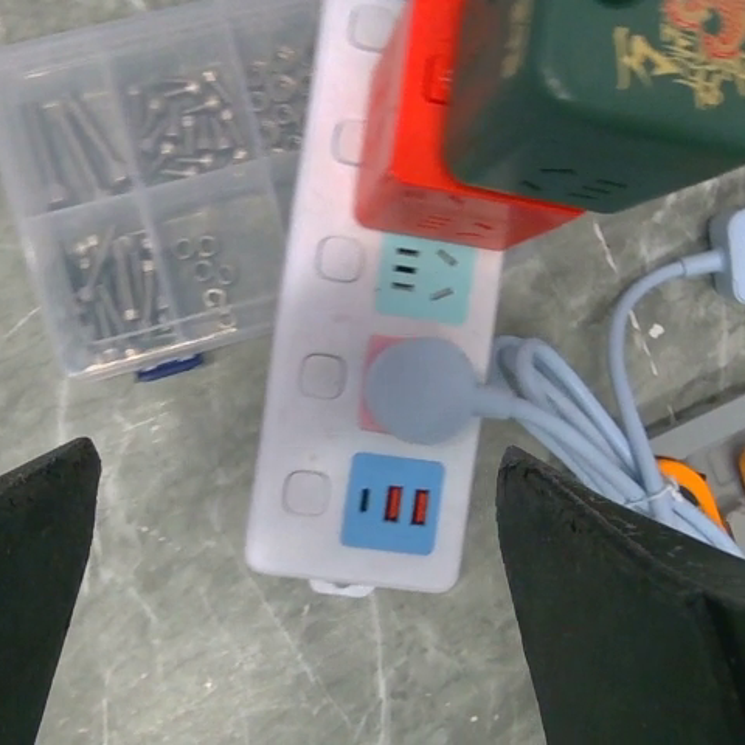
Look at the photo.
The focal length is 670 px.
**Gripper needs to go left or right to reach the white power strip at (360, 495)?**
right

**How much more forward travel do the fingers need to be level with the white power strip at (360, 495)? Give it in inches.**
1.5

